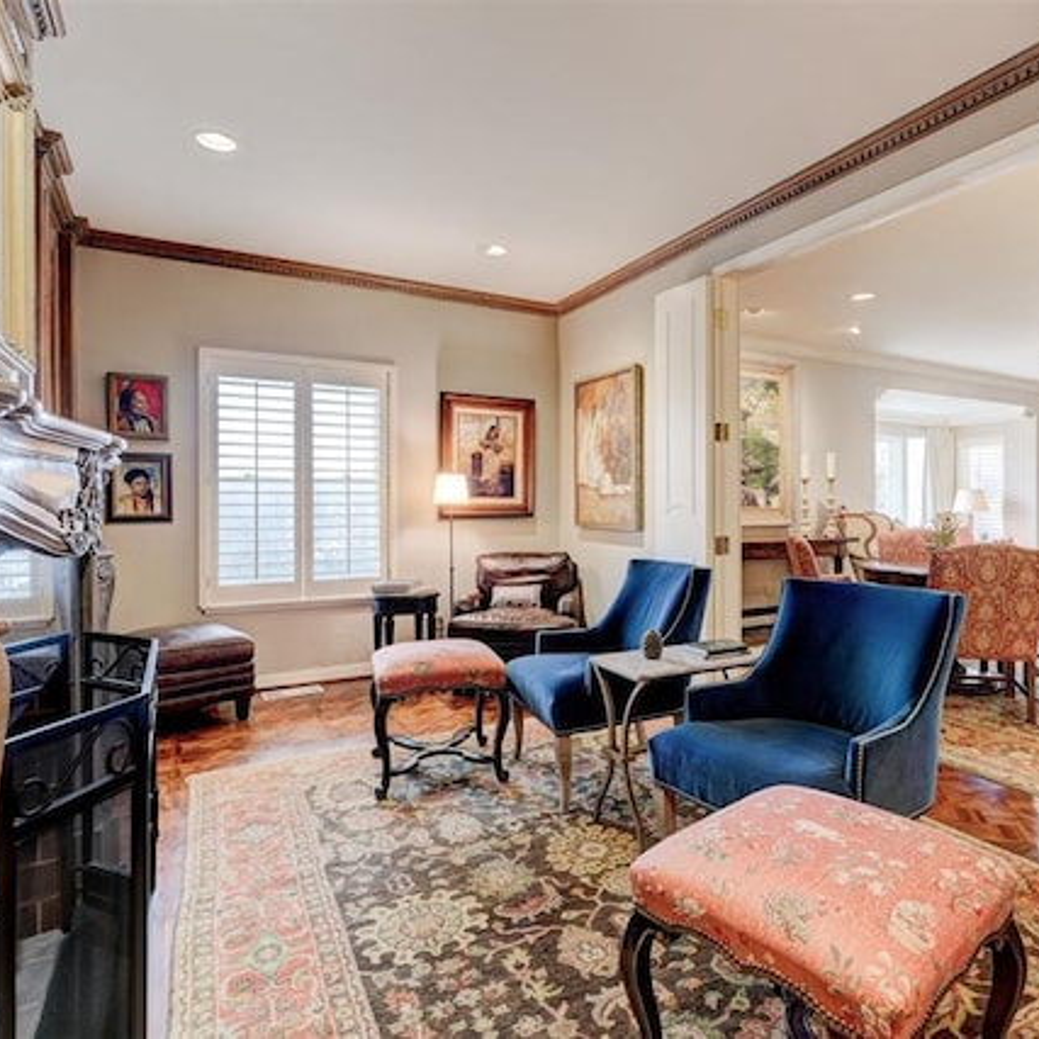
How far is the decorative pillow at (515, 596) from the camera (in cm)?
482.4
